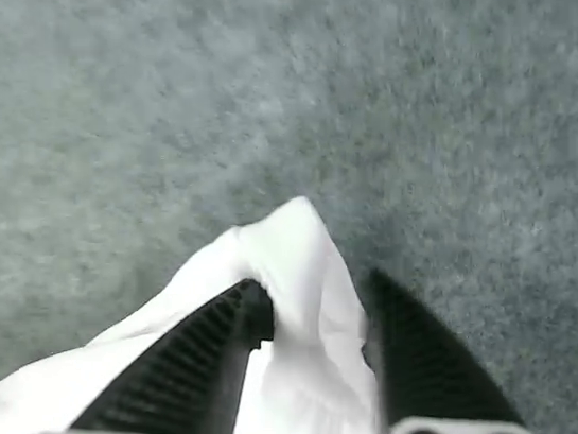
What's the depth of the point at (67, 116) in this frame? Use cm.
18.0 centimetres
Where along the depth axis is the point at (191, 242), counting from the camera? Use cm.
17.9 centimetres
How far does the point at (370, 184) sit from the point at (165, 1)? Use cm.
9.3 centimetres
